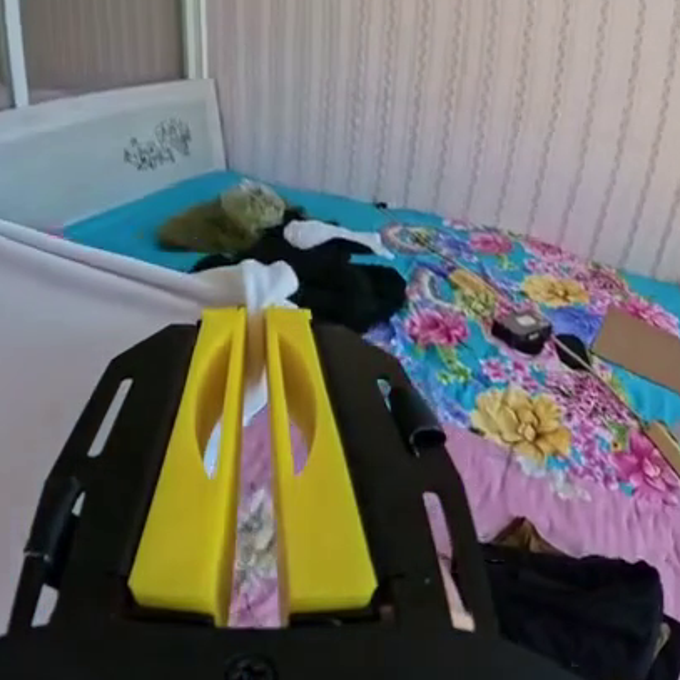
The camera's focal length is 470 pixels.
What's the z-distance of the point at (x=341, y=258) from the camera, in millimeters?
1226 millimeters

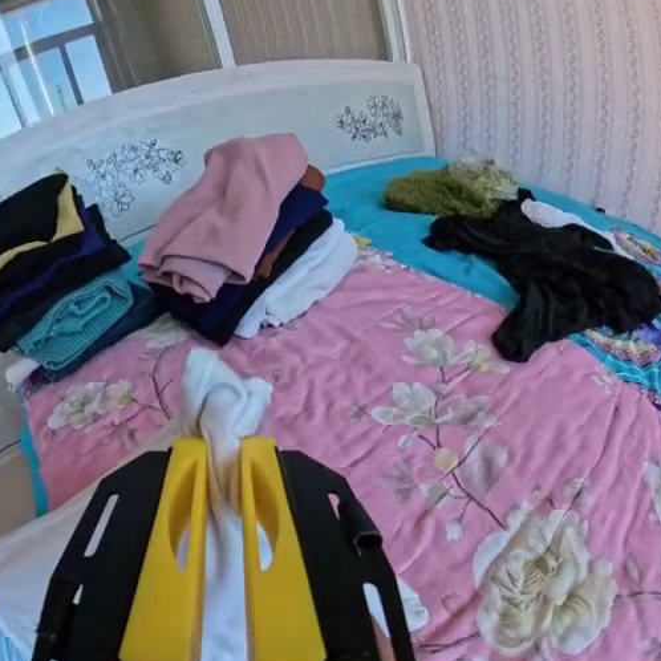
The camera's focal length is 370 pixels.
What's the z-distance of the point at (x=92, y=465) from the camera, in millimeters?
371 millimeters

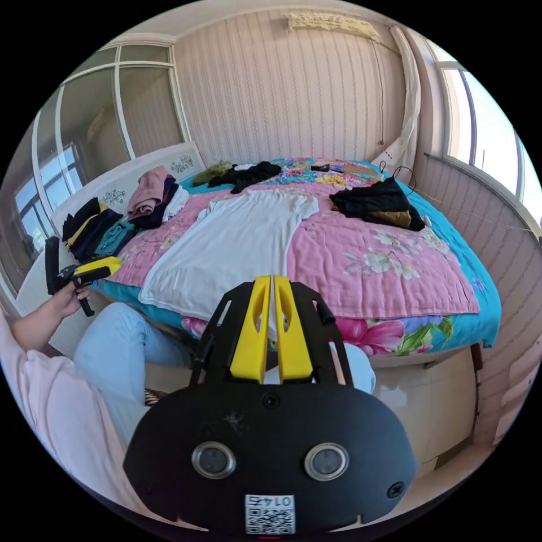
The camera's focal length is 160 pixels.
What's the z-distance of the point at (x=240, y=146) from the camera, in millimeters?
1395 millimeters

